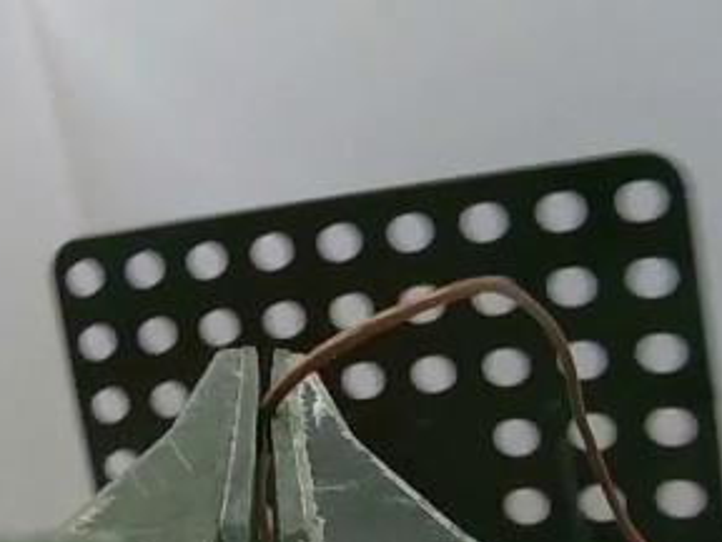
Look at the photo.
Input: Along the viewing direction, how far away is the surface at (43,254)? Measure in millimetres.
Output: 992 mm.
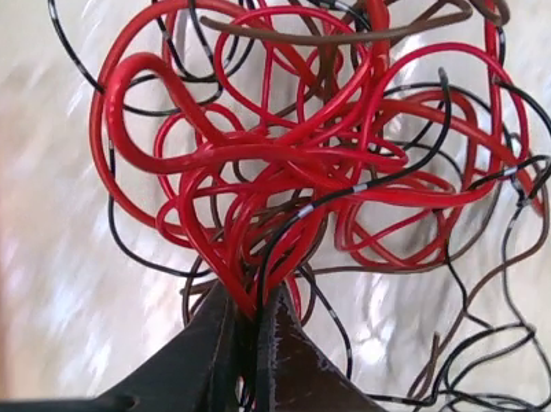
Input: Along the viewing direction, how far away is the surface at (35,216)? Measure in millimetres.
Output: 192 mm.
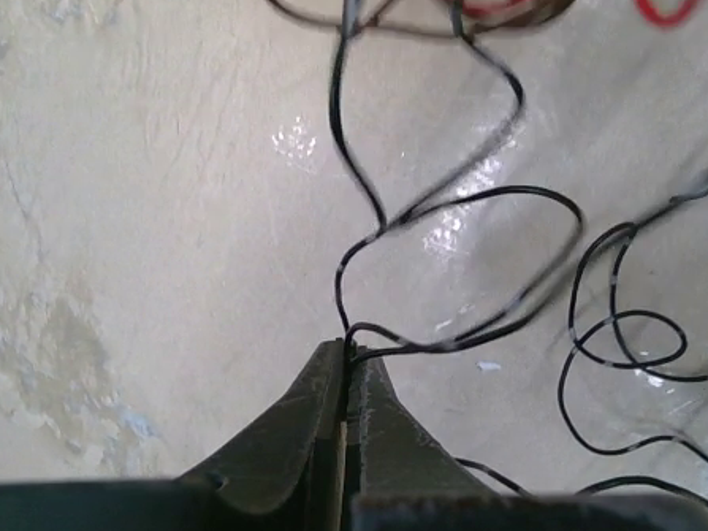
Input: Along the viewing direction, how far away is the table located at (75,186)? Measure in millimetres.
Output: 265 mm.
